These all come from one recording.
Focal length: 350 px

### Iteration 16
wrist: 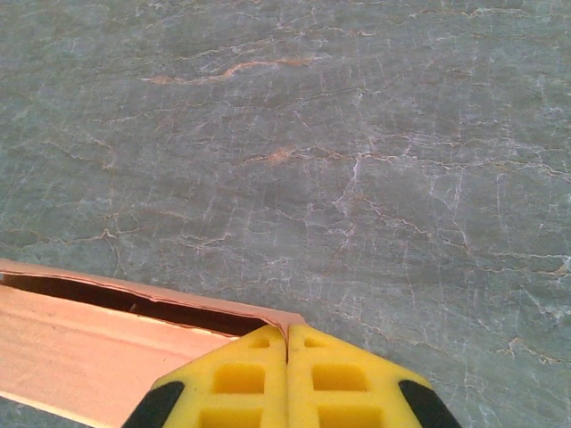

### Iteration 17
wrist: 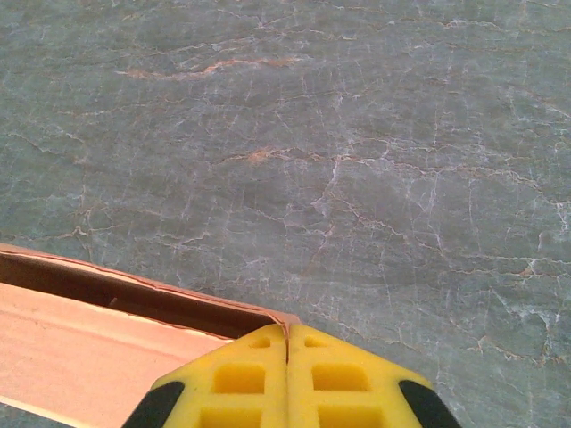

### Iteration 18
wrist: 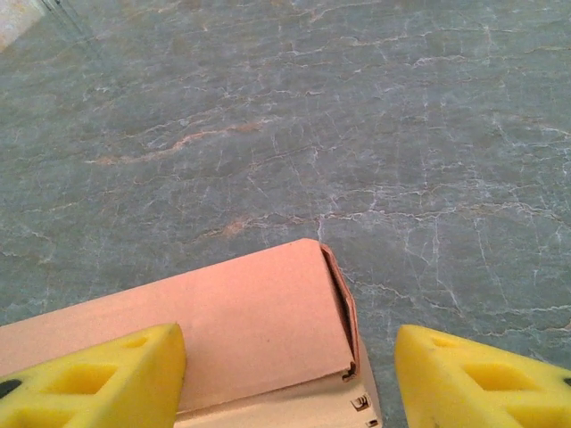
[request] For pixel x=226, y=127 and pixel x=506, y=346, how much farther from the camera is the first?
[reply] 14.0 centimeters
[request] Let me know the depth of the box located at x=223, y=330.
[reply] 9.9 centimeters
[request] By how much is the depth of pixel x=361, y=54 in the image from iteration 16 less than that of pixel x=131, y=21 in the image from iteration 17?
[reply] 7.5 centimeters
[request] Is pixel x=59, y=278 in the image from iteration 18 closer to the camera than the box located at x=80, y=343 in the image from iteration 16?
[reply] no
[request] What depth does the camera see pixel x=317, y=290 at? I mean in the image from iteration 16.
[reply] 22.2 centimeters
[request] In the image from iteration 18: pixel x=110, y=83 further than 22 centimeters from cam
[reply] yes
